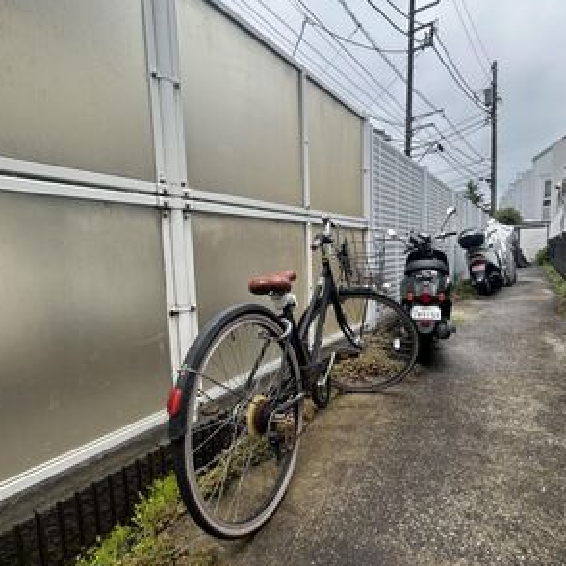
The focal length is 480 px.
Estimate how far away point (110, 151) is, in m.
1.560
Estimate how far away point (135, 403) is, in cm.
166.6
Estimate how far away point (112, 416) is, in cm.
159.1
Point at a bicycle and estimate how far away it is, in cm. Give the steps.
Pixel: (276, 387)
Endpoints: (183, 499), (357, 287)
Apparent size = sqrt((357 - 183)^2 + (499 - 287)^2) = 274 px
Physical size: about 101.4 cm
Distance = focal length * physical size / apparent size = 480 * 101.4 / 274 = 177.6 cm
